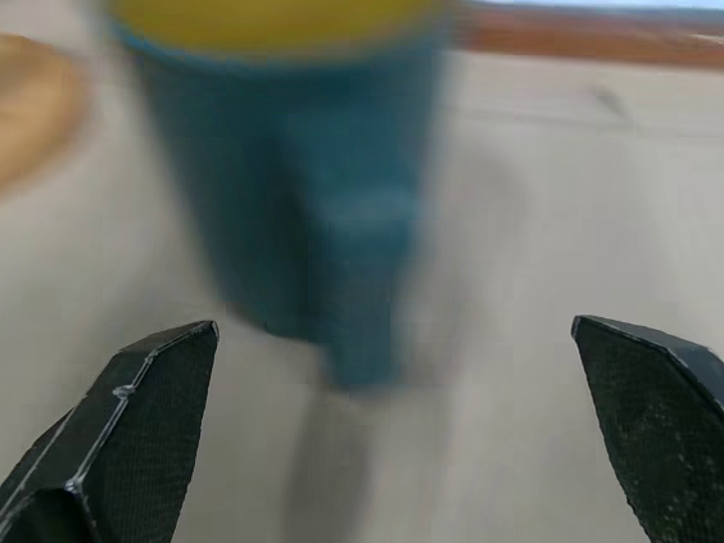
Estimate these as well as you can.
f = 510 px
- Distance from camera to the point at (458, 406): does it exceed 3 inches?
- yes
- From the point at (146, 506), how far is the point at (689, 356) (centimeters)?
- About 8.0 centimeters apart.
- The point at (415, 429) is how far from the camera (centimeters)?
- Looks like 13.8 centimeters.
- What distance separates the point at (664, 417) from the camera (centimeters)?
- The point at (664, 417) sits about 7.4 centimeters away.
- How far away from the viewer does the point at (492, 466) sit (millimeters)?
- Its depth is about 131 millimeters.
